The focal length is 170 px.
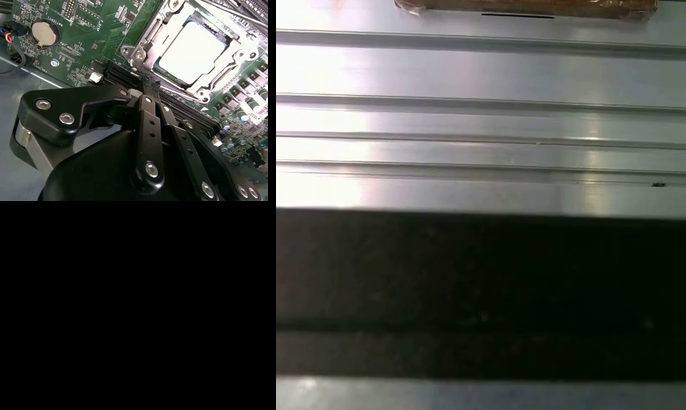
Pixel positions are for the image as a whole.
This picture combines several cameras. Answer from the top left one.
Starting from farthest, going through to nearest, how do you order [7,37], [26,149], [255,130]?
[255,130] > [7,37] > [26,149]

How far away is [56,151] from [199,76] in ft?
0.423

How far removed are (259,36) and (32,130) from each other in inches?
6.66

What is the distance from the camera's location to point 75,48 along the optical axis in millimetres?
149

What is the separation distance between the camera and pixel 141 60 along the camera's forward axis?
0.145 meters

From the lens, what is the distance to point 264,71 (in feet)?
0.472

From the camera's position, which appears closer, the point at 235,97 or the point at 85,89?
the point at 85,89

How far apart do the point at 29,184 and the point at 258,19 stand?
343 millimetres

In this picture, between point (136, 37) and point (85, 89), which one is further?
point (136, 37)

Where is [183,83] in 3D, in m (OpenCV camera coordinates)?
(0.048, -0.016, 0.157)

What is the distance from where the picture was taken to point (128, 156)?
0.073 metres

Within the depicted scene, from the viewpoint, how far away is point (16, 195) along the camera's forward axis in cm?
25.3

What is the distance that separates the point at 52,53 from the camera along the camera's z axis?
0.502 feet

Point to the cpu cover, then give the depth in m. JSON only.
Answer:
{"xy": [218, 81], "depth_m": 0.152}

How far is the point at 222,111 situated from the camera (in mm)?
168

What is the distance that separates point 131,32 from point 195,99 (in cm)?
9.0

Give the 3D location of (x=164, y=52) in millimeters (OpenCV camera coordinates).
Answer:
(26, -39, 138)

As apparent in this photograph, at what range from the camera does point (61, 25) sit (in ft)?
0.455
